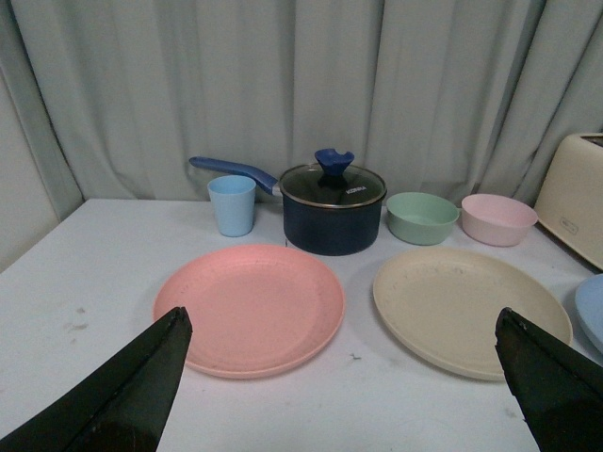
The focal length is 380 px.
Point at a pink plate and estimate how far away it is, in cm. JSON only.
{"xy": [265, 305], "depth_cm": 48.1}
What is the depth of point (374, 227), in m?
0.59
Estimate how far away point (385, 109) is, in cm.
59.7
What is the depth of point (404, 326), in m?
0.44
